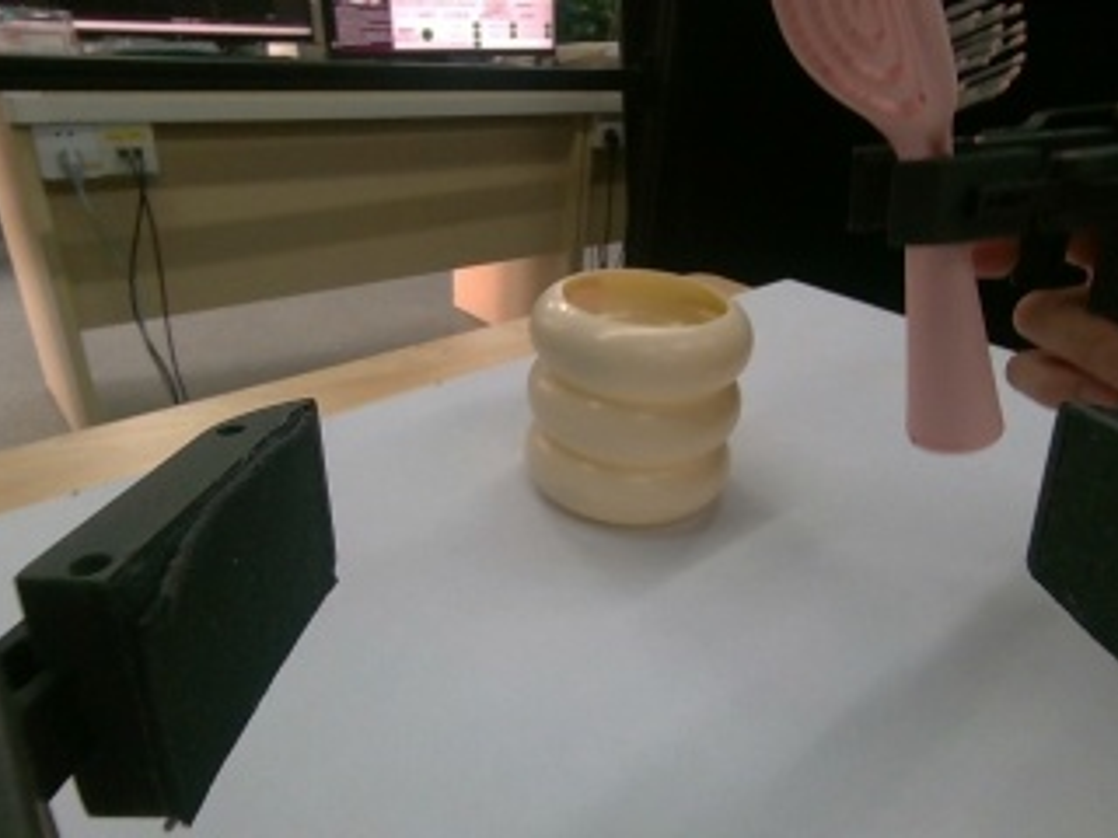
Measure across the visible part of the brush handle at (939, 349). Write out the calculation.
Physical span ≈ 2.3 cm
Edges: (910, 349), (986, 349)
Span in pixels = 986 - 910 = 76 px
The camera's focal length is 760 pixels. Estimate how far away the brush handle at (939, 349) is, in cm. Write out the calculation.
Distance from the camera = focal length × physical span / span in pixels = 760 × 2.3 / 76 = 23.0 cm
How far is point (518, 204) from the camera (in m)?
1.884
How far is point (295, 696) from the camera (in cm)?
26.1
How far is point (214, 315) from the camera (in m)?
2.315
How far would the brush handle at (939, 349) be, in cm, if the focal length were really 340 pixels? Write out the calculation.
Distance from the camera = focal length × physical span / span in pixels = 340 × 2.3 / 76 = 10.3 cm
